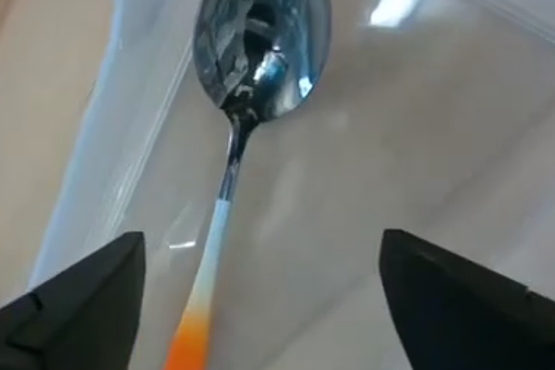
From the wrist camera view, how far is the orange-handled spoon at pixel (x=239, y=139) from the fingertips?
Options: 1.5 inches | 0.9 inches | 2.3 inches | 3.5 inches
1.5 inches
